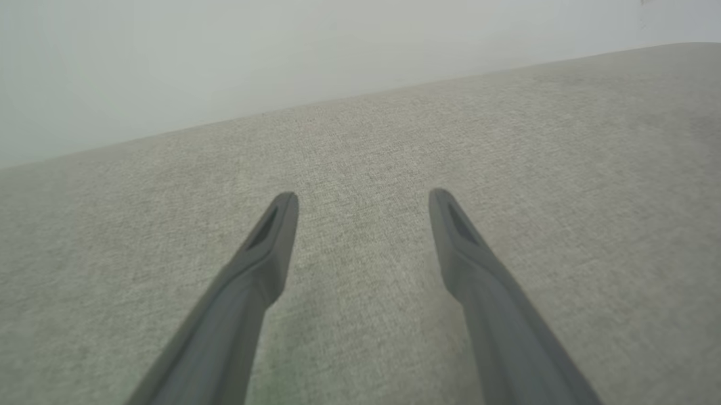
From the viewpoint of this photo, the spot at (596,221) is 142 mm away.
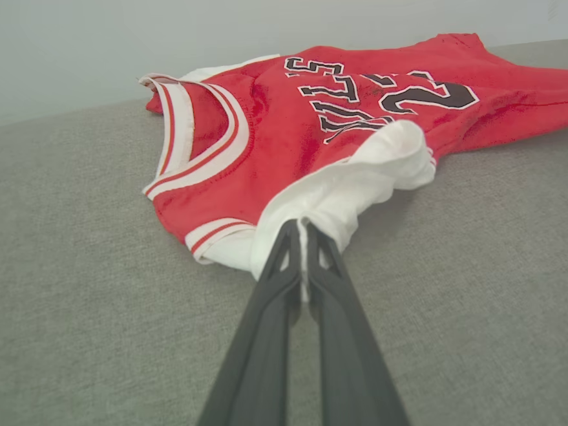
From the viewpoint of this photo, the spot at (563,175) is 227 mm away.
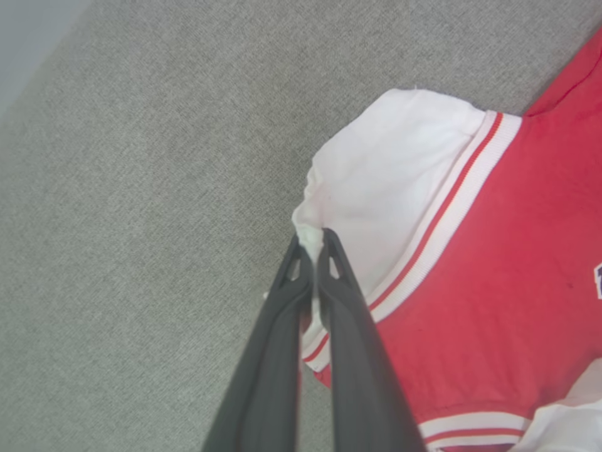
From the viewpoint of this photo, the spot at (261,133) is 174 mm away.
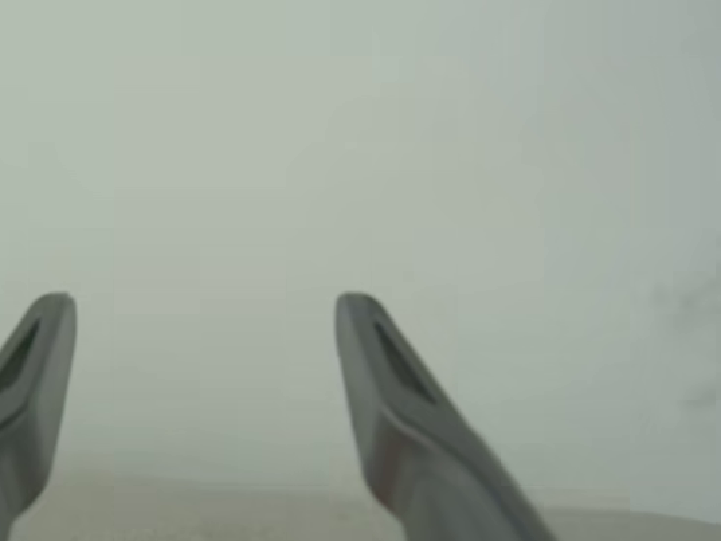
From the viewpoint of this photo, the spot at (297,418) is 676 mm away.
